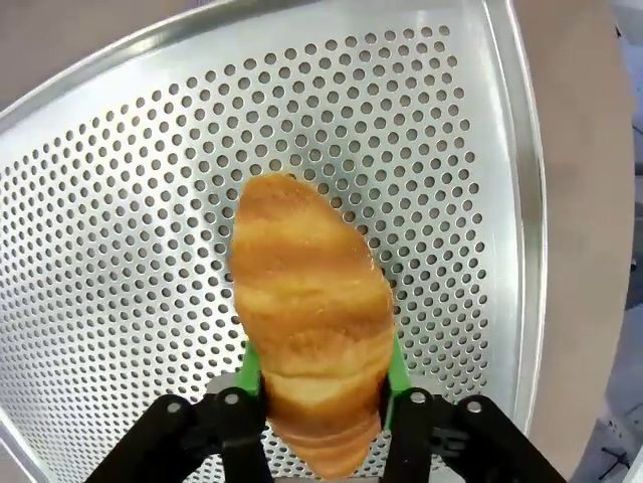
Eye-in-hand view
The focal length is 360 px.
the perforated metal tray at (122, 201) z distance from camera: 145 millimetres
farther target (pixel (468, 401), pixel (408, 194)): Pixel (408, 194)
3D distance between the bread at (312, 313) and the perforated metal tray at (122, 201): 103 millimetres
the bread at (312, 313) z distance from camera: 107 millimetres
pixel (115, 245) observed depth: 152 millimetres
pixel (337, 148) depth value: 144 millimetres
